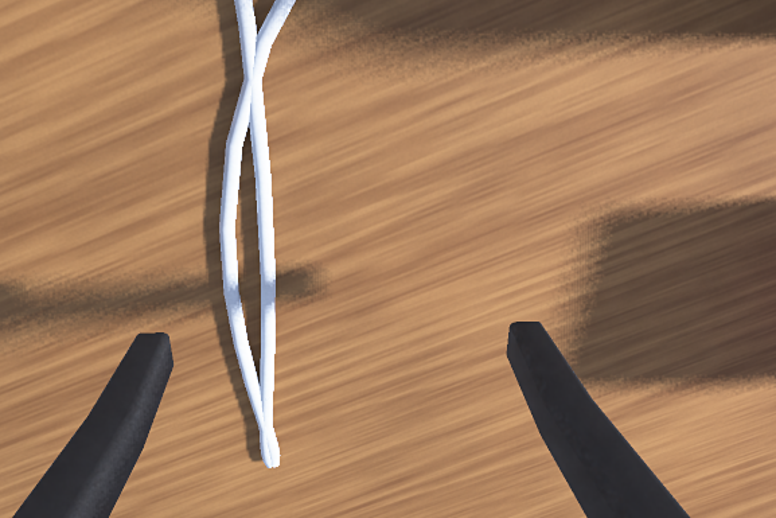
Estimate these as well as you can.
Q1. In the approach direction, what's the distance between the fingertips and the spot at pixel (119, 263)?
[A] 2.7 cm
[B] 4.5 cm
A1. A

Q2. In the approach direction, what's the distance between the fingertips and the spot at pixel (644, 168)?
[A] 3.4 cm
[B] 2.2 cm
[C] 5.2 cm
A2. A

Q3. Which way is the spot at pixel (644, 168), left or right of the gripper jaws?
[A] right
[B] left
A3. A

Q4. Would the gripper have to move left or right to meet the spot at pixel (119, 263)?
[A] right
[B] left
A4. B

